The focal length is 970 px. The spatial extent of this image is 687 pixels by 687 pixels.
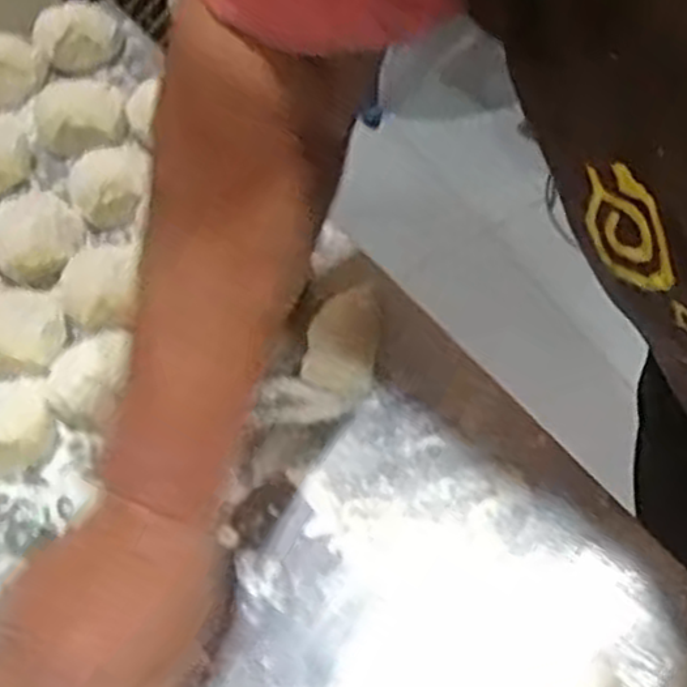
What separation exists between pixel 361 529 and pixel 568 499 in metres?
0.106

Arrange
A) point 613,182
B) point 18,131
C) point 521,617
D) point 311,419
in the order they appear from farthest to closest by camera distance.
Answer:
point 18,131, point 311,419, point 521,617, point 613,182

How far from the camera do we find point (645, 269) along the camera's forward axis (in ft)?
0.972

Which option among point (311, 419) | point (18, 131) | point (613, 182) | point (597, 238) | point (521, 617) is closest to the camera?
point (613, 182)

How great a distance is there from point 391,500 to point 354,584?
0.046 metres

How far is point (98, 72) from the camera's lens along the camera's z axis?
68.7 cm

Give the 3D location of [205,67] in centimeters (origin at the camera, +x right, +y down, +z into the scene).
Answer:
(-4.9, -10.1, 37.8)

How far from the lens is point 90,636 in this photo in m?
0.401

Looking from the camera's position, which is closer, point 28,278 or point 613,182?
point 613,182

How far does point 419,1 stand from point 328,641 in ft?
0.961

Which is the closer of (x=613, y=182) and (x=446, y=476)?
(x=613, y=182)

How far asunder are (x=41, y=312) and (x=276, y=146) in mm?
228

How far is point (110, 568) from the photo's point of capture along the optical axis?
1.346ft

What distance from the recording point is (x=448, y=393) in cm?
52.0

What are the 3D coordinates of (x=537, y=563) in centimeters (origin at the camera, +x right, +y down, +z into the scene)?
(9.6, 11.0, 46.9)

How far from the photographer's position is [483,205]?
1.639 m

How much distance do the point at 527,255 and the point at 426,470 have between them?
1214mm

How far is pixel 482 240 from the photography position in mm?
1637

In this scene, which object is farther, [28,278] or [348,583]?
[28,278]

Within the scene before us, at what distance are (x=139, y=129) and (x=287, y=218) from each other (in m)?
0.288

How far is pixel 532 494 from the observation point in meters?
0.485

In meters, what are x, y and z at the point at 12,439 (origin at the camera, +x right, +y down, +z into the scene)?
(-0.161, 0.049, 0.516)

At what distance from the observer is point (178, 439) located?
41.6 centimetres
